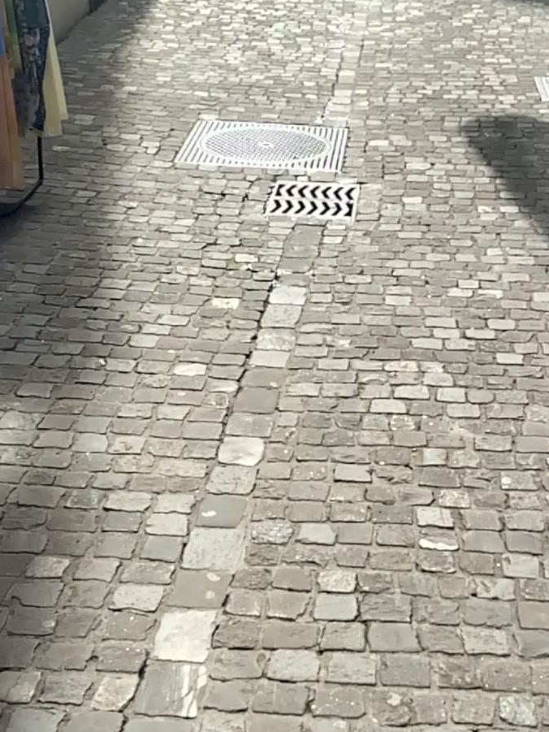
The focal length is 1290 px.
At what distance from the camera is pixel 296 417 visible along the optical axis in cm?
355

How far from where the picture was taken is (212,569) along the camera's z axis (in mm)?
2853

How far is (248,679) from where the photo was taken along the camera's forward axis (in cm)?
248

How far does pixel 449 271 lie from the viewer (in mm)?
4687

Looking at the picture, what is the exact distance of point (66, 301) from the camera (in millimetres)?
4329

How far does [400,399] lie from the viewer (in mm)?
3671

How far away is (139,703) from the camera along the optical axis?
95.2 inches

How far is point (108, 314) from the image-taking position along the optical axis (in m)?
4.24

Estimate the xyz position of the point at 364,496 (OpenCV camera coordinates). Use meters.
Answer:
(0.22, 0.32, 3.15)

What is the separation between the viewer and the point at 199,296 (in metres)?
4.40

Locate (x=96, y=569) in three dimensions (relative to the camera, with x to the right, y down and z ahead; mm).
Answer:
(-389, 446, 2854)

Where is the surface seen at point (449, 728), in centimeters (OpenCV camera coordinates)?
(32, 66, 234)
